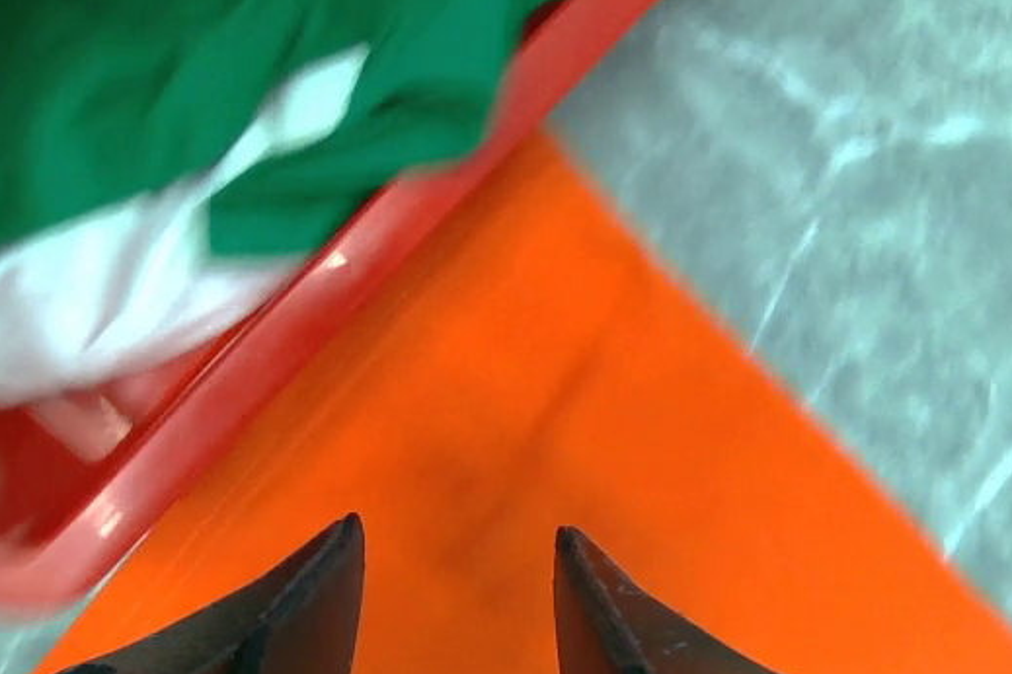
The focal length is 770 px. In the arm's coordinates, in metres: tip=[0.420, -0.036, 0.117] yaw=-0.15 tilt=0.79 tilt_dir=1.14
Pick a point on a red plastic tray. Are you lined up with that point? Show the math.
Red plastic tray: at (8, 505)
Where the gripper would land if lowered straight down: (388, 464)
Error right in the image ~ -0.093 m
Error up in the image ~ 0.001 m
Image right, in the arm's axes = (cos(yaw), sin(yaw)) = (cos(-0.15), sin(-0.15)) = (0.989, -0.149)
Image up, in the arm's axes = (-sin(yaw), cos(yaw)) = (0.149, 0.989)
Move = error right * image right + error up * image up = -0.093 * (0.989, -0.149) + 0.001 * (0.149, 0.989) = (-0.092, 0.015) m
Goal = tip + move = (0.420, -0.036) + (-0.092, 0.015) = (0.328, -0.021) m
Length of the move = sqrt((-0.092)**2 + 0.015**2) = 0.093 m
Lined up (within 0.02 m)? 0.093 >= 0.02, so no
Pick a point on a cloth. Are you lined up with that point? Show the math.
Cloth: at (533, 382)
Where the gripper would land if lowered straight down: (388, 464)
Error right in the image ~ 0.048 m
Error up in the image ~ 0.026 m
Image right, in the arm's axes = (cos(yaw), sin(yaw)) = (cos(-0.15), sin(-0.15)) = (0.989, -0.149)
Image up, in the arm's axes = (-sin(yaw), cos(yaw)) = (0.149, 0.989)
Move = error right * image right + error up * image up = 0.048 * (0.989, -0.149) + 0.026 * (0.149, 0.989) = (0.051, 0.019) m
Goal = tip + move = (0.420, -0.036) + (0.051, 0.019) = (0.471, -0.017) m
Length of the move = sqrt(0.051**2 + 0.019**2) = 0.054 m
Lined up (within 0.02 m)? 0.054 >= 0.02, so no
